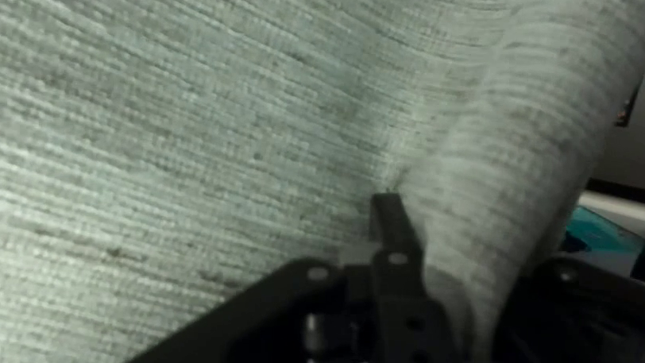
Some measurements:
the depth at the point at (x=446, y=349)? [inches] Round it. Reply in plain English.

Around 4 inches.

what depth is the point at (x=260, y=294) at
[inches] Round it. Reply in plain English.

I'd estimate 4 inches.

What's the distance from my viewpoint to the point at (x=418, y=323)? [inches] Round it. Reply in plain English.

Roughly 4 inches from the viewpoint.

